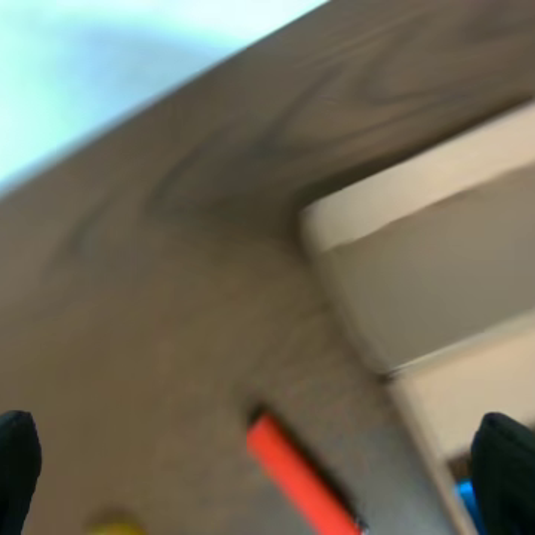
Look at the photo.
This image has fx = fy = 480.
Input: Quick one: in the hand's frame, is the orange marker up or down from the tool line, and how far? Give it in inches. Format: JSON Count up as positive.
Output: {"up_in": -7.2}
Input: Looking at the image, how far left or right of the fingertips is the orange marker? Give it in inches. Format: JSON Count right as positive.
Output: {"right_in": 1.0}
Input: Depth of the orange marker from the viewer? Give it in inches. Format: JSON
Output: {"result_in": 12.4}
